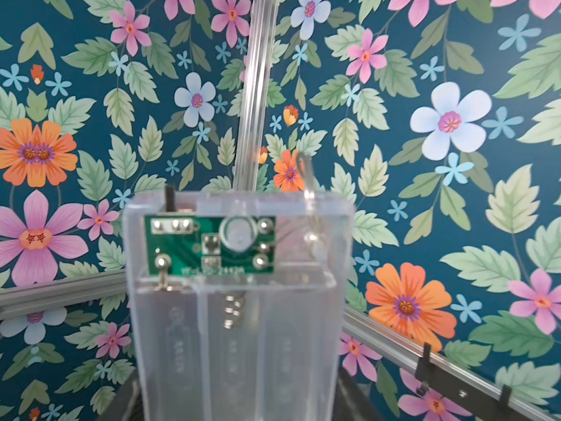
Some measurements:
distance from camera to pixel [40, 188] (metres): 0.41
pixel [453, 279] camera range (metres): 0.45
lens-to-pixel [491, 153] distance (metres): 0.41
pixel [216, 176] z distance from camera (metres): 0.64
